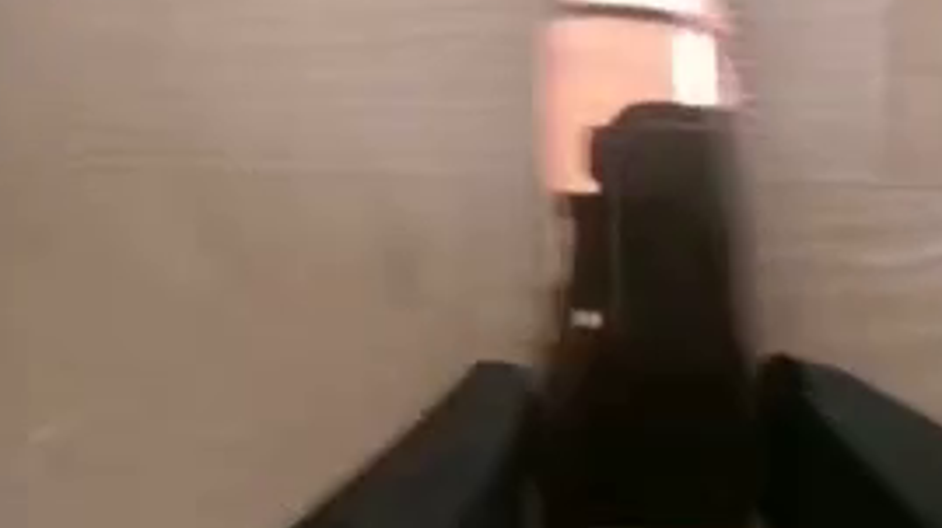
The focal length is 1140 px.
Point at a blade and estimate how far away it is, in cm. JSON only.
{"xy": [646, 431], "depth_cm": 9.0}
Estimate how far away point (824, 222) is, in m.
0.090
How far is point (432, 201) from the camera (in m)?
0.099
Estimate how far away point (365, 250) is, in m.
0.101
